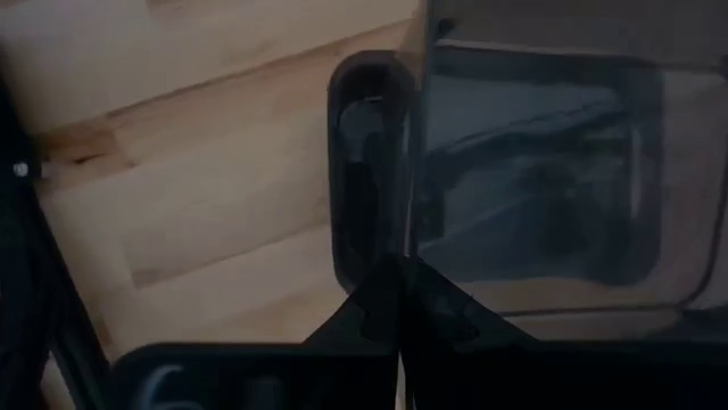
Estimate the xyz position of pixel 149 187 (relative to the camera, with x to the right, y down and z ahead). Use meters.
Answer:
(-0.177, -0.017, 0.297)

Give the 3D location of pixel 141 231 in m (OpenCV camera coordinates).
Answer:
(-0.185, 0.019, 0.300)

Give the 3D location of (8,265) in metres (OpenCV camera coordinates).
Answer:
(-0.268, 0.043, 0.273)

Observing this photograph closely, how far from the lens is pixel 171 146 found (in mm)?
295

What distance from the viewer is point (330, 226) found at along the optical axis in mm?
315

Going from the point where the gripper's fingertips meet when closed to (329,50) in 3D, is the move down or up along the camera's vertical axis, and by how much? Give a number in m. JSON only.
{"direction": "up", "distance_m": 0.148}

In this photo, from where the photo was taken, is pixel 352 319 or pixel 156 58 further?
pixel 156 58

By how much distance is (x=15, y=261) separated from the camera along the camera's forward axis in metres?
0.273

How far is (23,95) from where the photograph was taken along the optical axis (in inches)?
11.03

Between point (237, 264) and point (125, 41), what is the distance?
0.643 feet

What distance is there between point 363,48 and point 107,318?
309mm

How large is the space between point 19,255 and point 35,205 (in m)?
0.039

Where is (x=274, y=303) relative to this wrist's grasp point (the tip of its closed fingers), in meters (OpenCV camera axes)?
(-0.090, 0.063, 0.208)

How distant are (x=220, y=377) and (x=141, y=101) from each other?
0.321 m

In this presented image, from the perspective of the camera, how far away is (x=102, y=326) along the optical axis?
304 mm

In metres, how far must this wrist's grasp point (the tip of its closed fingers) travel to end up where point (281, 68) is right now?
0.243

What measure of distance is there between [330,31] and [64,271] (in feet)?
0.948

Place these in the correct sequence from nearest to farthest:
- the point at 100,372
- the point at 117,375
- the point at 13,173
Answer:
1. the point at 117,375
2. the point at 13,173
3. the point at 100,372

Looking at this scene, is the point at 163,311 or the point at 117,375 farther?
the point at 163,311

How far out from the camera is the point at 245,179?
0.998 feet

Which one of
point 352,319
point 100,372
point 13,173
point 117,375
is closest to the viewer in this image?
point 117,375

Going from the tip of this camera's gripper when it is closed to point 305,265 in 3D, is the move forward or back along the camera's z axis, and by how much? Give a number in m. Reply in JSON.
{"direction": "forward", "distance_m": 0.207}

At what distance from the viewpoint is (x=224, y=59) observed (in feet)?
0.960

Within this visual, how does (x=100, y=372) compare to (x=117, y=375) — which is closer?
(x=117, y=375)

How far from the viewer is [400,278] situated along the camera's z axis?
0.087 meters

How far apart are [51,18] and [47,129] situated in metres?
0.083

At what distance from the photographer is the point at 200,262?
308 mm
